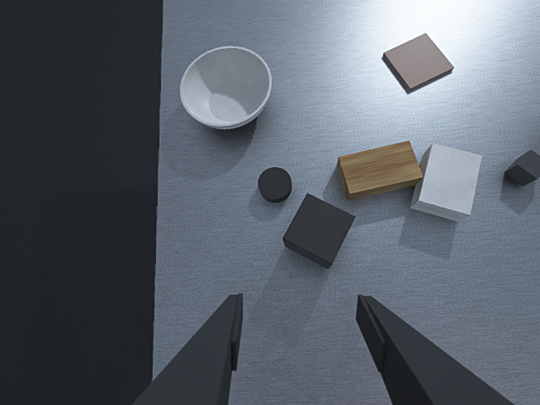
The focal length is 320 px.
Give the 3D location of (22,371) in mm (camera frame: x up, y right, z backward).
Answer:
(-597, -874, -1144)

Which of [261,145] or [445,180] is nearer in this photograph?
[445,180]

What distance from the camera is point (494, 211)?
368 millimetres

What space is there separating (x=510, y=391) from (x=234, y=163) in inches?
14.91

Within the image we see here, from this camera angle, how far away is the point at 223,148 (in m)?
0.424

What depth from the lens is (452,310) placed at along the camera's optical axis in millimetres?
343

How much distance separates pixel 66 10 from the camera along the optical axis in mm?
1622

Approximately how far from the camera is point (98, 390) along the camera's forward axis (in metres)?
1.103

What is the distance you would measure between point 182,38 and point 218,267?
0.343 m

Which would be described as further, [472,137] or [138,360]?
[138,360]

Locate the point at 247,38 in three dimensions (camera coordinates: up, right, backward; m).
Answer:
(0.238, -0.032, -0.471)

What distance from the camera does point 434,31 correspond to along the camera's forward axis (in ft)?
1.455

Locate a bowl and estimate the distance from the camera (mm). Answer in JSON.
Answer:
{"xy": [226, 87], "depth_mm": 445}

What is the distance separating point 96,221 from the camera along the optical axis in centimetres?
128.0

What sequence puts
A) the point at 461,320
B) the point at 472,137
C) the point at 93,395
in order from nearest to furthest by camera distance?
the point at 461,320 < the point at 472,137 < the point at 93,395

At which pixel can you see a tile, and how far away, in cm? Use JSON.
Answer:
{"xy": [418, 61], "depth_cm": 42.7}

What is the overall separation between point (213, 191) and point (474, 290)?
1.035 ft

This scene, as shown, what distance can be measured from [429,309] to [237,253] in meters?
0.218

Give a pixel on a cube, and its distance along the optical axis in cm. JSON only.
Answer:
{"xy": [525, 168], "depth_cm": 35.4}

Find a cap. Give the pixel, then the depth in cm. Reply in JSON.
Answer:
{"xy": [275, 185], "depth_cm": 38.5}

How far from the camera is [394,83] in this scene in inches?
16.79

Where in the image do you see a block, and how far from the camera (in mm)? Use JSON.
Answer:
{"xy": [318, 230], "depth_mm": 326}
